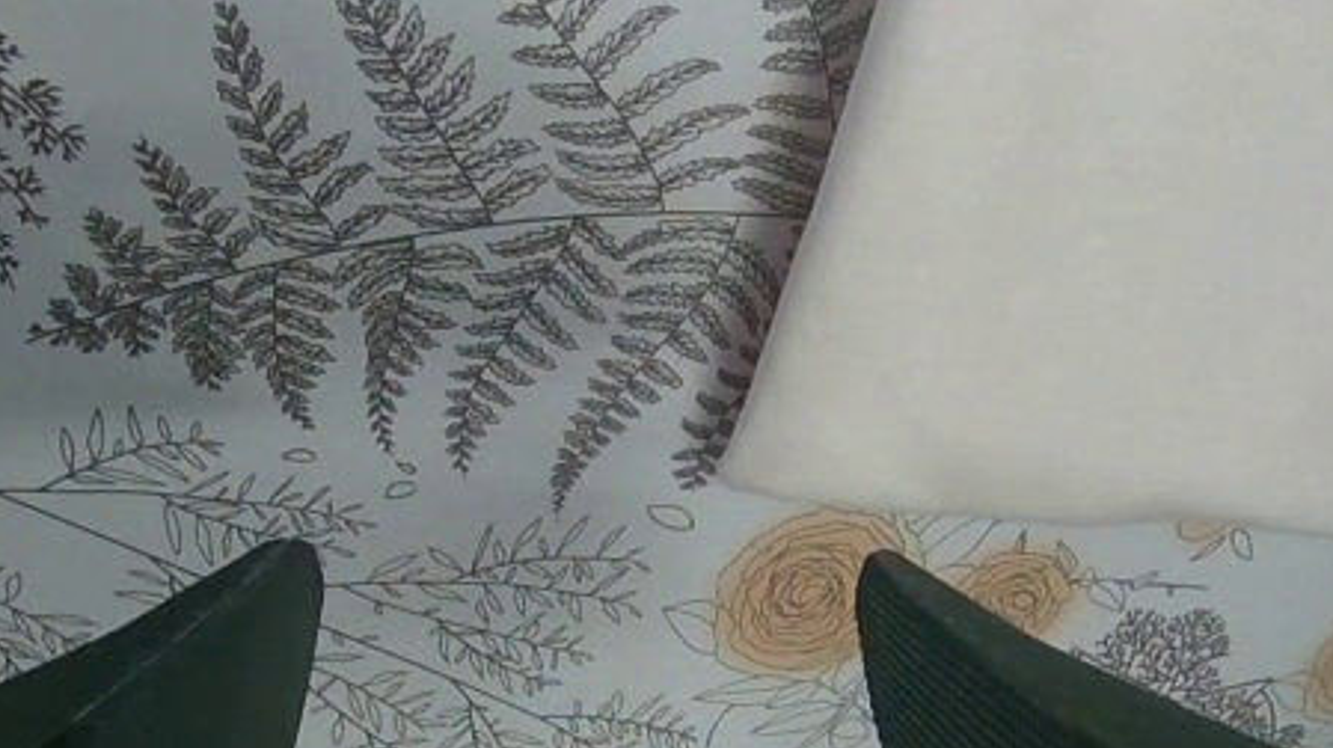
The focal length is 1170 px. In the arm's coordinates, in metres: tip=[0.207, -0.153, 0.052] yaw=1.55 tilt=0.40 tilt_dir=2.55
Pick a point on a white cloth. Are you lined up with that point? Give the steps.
White cloth: pixel (1189, 224)
Spot straight below the gripper: (524, 420)
Gap right in the image: about 0.098 m
Gap up in the image: about 0.030 m
Image right, in the arm's axes = (cos(yaw), sin(yaw)) = (cos(1.55), sin(1.55)) = (0.021, 1.000)
Image up, in the arm's axes = (-sin(yaw), cos(yaw)) = (-1.000, 0.021)
Move = gap right * image right + gap up * image up = 0.098 * (0.021, 1.000) + 0.030 * (-1.000, 0.021) = (-0.028, 0.099) m
Goal = tip + move = (0.207, -0.153) + (-0.028, 0.099) = (0.179, -0.054) m
Distance to move = sqrt((-0.028)^2 + 0.099^2) = 0.103 m
Lined up (within 0.02 m)? 0.103 >= 0.02, so no
